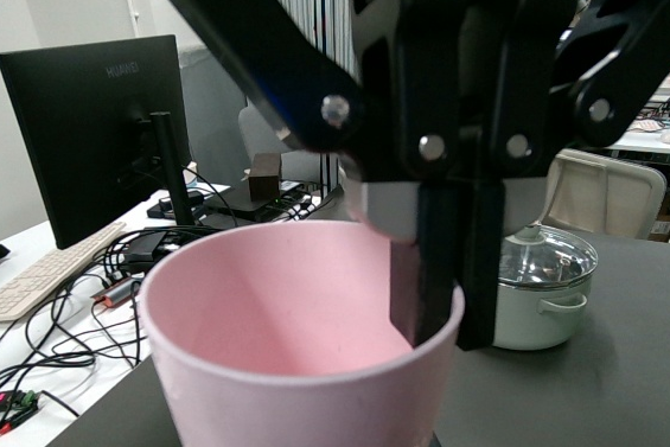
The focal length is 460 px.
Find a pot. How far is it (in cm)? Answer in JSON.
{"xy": [548, 266], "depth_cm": 72.0}
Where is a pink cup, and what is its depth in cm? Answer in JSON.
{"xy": [302, 402], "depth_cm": 7.5}
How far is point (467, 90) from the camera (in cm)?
10.2
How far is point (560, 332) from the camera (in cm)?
73.7
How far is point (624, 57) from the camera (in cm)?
10.4
